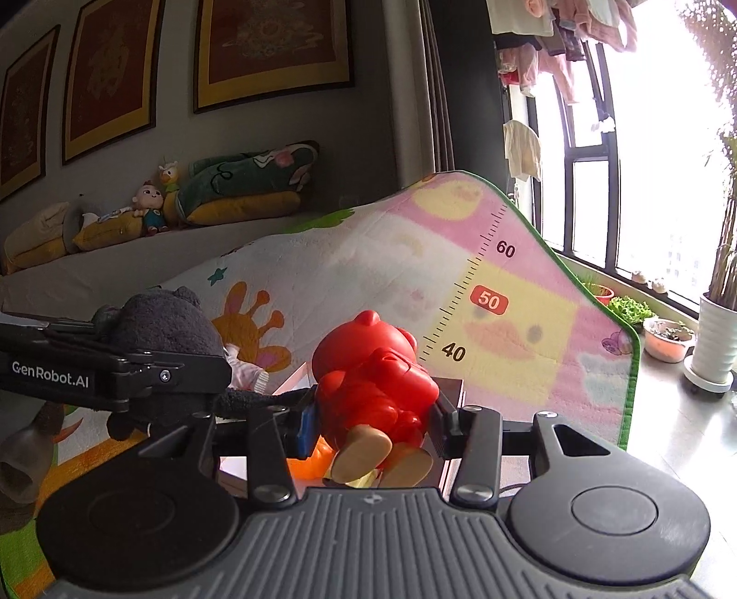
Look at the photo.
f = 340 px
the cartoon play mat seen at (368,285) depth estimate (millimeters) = 527
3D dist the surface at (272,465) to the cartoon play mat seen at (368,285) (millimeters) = 468
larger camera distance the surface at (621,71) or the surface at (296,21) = surface at (621,71)
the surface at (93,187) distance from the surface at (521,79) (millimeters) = 2660
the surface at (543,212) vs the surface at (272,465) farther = surface at (543,212)
